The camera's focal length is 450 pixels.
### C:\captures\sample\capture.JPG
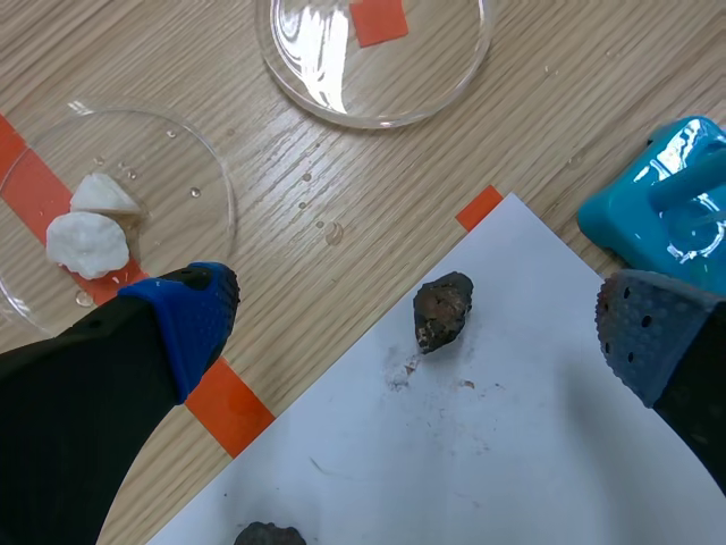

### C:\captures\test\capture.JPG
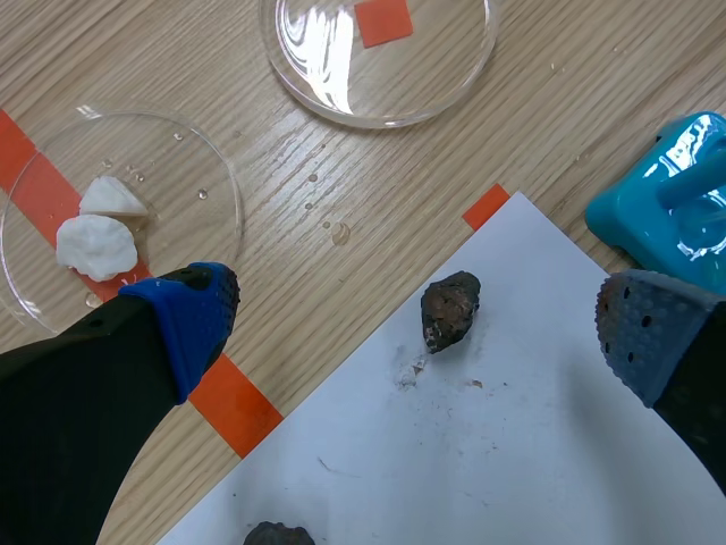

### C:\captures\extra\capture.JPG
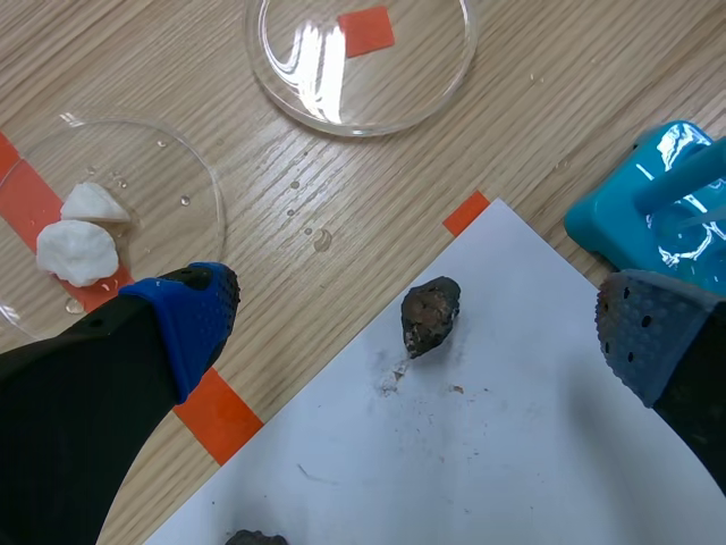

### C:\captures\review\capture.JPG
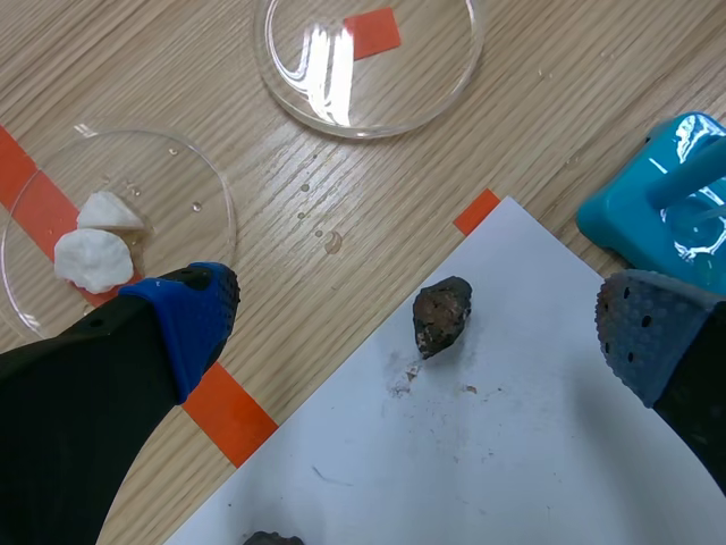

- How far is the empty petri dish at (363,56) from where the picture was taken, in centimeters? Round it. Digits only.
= 18
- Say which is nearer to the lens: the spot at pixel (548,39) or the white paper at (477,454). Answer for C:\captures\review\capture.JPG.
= white paper at (477,454)
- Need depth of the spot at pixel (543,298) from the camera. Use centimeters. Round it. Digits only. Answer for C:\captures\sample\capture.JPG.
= 16
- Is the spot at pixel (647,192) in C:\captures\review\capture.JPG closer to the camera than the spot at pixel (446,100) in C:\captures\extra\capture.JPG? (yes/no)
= Yes.
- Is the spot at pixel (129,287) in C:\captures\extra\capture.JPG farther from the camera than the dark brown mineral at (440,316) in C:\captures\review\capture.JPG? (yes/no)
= No.
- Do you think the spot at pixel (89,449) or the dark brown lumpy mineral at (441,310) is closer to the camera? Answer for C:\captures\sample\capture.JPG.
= spot at pixel (89,449)
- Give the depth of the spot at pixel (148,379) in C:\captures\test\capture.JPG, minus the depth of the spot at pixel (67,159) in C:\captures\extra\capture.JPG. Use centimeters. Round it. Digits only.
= -9
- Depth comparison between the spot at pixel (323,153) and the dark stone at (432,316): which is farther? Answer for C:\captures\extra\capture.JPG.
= spot at pixel (323,153)
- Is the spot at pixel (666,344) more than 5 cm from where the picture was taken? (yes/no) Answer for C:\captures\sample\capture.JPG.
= Yes.
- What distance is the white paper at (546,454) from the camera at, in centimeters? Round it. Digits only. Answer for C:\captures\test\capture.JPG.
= 15
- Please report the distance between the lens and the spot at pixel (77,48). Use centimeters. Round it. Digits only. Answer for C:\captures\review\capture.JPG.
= 19
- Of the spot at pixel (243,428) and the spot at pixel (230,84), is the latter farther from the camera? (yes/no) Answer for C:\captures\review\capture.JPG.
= Yes.
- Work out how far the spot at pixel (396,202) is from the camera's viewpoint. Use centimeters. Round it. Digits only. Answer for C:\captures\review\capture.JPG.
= 17
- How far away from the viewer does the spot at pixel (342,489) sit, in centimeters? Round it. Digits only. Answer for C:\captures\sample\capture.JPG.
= 15
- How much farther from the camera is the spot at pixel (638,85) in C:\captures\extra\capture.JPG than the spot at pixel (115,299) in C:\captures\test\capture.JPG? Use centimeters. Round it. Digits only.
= 9
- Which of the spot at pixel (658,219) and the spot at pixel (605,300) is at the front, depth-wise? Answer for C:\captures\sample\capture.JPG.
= spot at pixel (605,300)
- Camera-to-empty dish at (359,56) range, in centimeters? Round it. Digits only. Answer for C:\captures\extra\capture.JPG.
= 18
